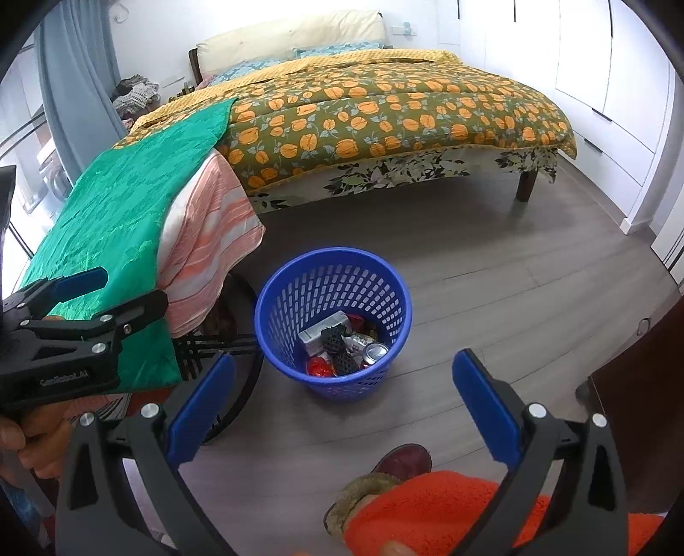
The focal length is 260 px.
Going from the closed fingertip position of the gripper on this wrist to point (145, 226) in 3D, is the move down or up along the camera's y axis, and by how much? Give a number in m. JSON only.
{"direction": "up", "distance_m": 0.101}

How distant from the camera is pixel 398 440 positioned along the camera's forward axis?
0.496 m

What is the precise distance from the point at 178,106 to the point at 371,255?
1269 mm

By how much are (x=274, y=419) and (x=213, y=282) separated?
36.6 centimetres

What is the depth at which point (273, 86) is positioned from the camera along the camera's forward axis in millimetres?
715

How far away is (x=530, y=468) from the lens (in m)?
0.041

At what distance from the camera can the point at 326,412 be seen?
0.554 meters

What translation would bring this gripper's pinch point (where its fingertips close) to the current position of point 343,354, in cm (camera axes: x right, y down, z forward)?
(0.3, 11.3, 40.7)

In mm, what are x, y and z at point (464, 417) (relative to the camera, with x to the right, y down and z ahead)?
(283, 310, 502)

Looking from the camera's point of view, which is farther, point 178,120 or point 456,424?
point 178,120

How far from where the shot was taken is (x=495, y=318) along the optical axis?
63.4 cm

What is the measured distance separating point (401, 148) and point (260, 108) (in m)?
0.372

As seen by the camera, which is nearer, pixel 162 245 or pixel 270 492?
pixel 162 245

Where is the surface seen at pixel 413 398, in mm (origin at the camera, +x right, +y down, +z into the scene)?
(166, 267, 550)

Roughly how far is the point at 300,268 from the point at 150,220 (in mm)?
297

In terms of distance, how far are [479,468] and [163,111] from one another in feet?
5.961

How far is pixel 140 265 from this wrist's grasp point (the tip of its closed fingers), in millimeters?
228

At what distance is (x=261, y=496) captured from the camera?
436 mm

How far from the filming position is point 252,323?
2.285ft

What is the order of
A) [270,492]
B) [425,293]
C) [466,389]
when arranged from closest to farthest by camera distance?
[466,389]
[270,492]
[425,293]

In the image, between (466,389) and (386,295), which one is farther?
(386,295)

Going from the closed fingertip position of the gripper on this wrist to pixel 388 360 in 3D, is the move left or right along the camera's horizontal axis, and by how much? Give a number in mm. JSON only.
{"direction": "right", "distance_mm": 64}

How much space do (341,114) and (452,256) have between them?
1.753 ft

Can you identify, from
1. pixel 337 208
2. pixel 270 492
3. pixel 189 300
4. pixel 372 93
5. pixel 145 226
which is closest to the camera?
pixel 145 226

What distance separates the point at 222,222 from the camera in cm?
46.0

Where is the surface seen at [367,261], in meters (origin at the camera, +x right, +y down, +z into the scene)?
(0.046, -0.039, 0.480)

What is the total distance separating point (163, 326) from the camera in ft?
0.769
